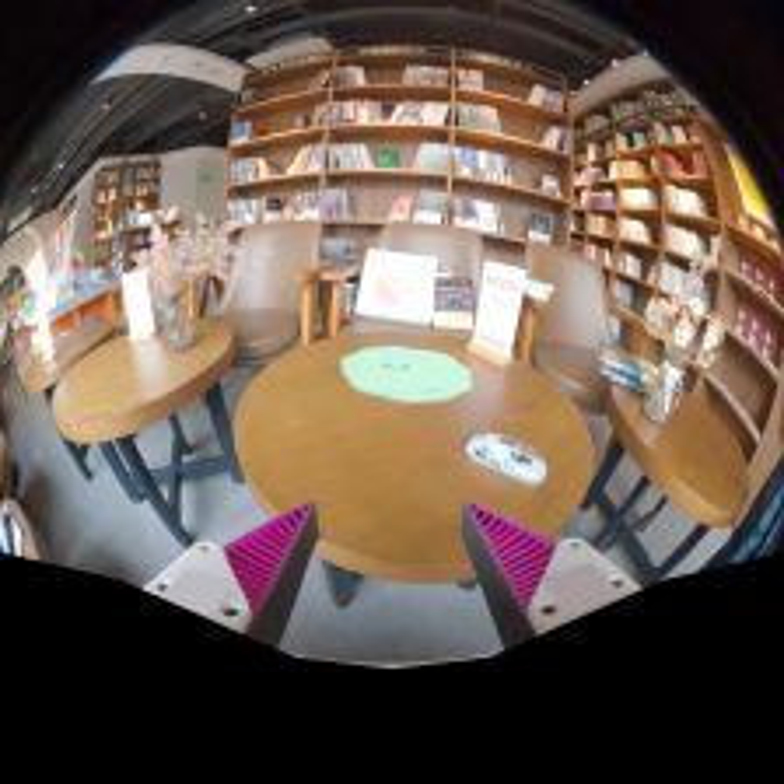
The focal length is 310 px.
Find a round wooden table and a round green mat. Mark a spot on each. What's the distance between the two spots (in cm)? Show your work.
Round wooden table: at (334, 439), depth ≈ 41.4 cm
Round green mat: at (407, 376), depth ≈ 58.2 cm
Offset across the image ≈ 14.4 cm
Depth offset = 58.2 - 41.4 = 16.8 cm
Straight-line distance = √(offset across the image² + depth offset²) = √(14.4² + 16.8²) = 22.1 cm
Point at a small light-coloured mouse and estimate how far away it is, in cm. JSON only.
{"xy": [505, 456], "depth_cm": 37.4}
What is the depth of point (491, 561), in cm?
9.5
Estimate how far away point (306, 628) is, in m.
0.58
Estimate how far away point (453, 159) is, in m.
1.57
